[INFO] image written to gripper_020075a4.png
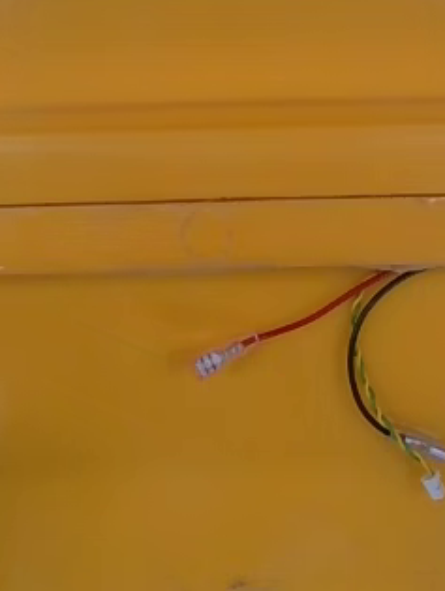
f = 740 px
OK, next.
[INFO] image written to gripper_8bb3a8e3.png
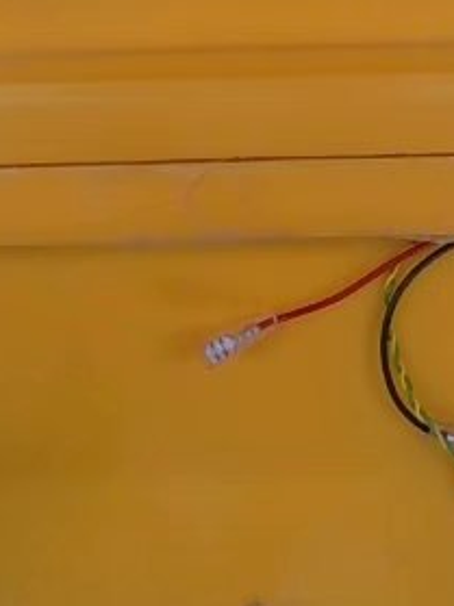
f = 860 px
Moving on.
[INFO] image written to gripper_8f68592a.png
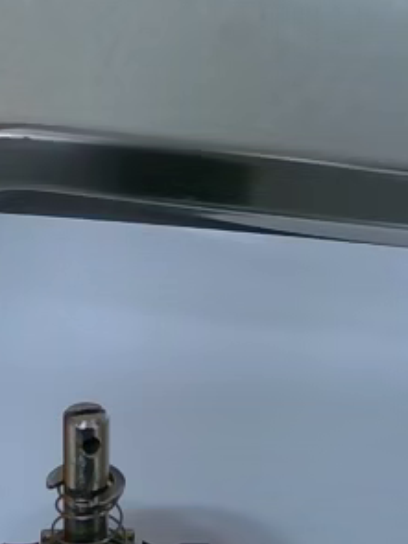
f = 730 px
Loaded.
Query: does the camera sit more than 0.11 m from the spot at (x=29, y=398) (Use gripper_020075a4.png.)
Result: Yes.
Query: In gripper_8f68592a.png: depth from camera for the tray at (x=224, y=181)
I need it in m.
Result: It's roughly 0.137 m from the lens.
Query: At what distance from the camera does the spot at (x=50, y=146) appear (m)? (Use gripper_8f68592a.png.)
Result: Roughly 0.130 m.
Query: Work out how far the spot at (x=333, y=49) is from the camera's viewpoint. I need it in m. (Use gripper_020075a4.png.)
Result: The depth is 0.217 m.
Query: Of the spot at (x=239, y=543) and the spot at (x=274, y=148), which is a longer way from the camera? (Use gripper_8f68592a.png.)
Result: It would be the spot at (x=239, y=543).
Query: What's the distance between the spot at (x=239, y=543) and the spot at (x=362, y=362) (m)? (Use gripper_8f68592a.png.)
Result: My estimate is 0.063 m.
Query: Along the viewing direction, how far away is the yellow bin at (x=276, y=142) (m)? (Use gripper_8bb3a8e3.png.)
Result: About 0.169 m from the camera.
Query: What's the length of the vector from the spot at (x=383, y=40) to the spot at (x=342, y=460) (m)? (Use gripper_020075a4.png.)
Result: 0.134 m or so.
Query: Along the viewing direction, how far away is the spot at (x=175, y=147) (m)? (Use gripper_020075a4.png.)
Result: Looks like 0.173 m.
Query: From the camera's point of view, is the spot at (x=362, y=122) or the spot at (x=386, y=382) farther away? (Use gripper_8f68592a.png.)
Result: The spot at (x=386, y=382) sits farther back.
